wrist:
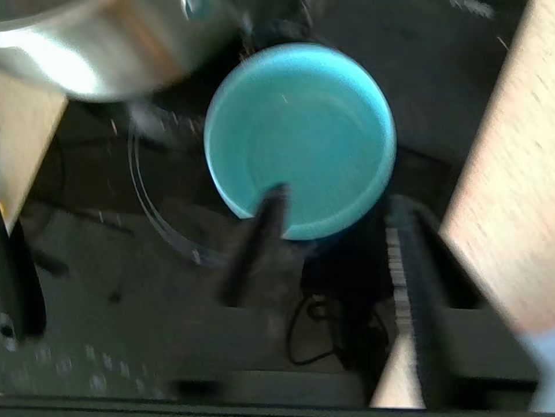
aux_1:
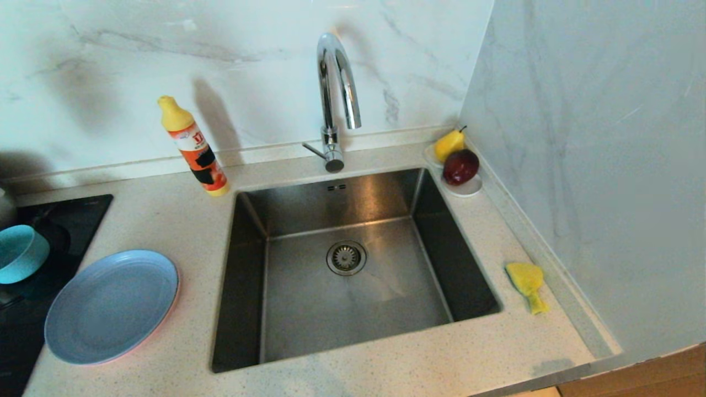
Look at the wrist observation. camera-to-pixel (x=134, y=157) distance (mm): 302
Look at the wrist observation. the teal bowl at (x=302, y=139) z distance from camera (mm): 268
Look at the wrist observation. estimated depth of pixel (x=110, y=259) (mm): 295
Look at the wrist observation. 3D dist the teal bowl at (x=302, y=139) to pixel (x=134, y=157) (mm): 134
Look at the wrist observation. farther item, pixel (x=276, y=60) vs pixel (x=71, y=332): pixel (x=71, y=332)
